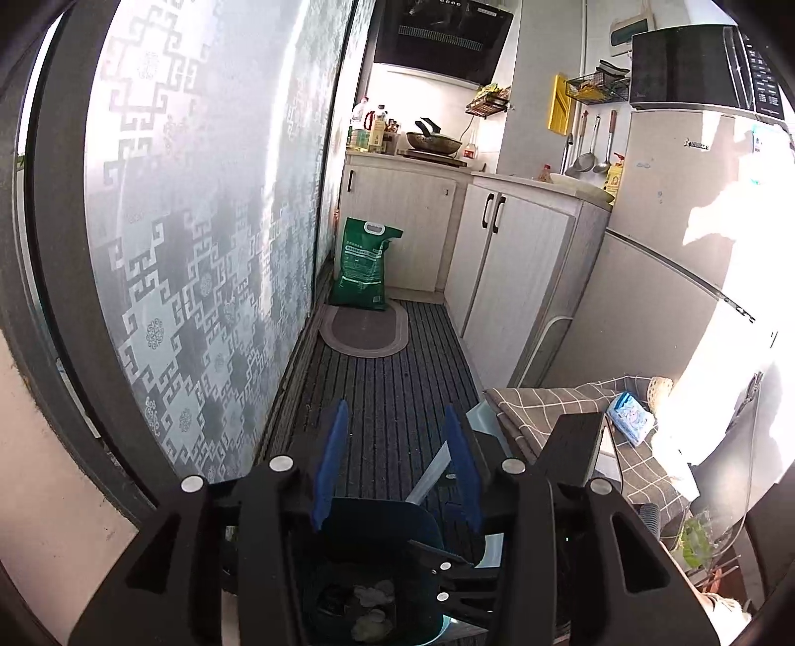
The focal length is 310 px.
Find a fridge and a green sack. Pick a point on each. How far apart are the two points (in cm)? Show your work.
Fridge: at (652, 292), depth ≈ 38.7 cm
Green sack: at (365, 241), depth ≈ 138.4 cm
Offset in the image plane ≈ 67.9 cm
Depth offset = 138.4 - 38.7 = 99.7 cm
Total distance = √(offset in the image plane² + depth offset²) = √(67.9² + 99.7²) = 120.6 cm
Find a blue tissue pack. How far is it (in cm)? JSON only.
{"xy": [630, 418], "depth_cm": 31.6}
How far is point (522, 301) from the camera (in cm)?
76.4
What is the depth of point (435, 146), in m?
1.377
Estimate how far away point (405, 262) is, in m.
1.509
